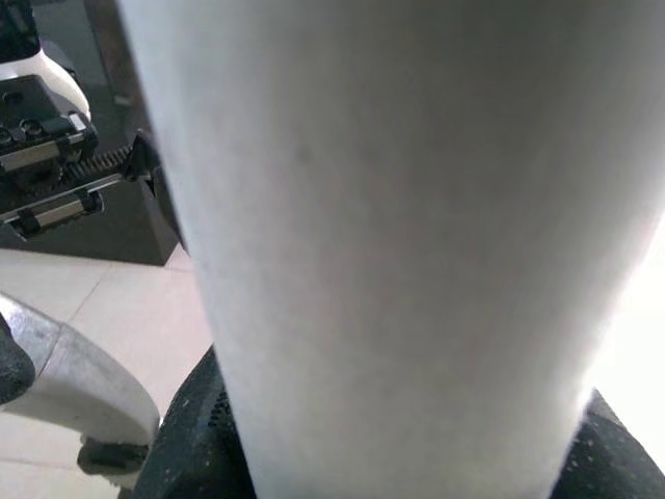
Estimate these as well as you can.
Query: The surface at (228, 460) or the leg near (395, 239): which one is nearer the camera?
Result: The leg near (395, 239).
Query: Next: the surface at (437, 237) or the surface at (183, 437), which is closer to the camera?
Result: The surface at (437, 237).
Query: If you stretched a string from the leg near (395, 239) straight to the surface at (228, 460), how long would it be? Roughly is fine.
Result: 0.04 metres.
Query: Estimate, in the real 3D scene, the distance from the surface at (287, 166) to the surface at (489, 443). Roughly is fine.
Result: 0.04 metres.
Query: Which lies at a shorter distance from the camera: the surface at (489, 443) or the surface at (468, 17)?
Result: The surface at (468, 17).
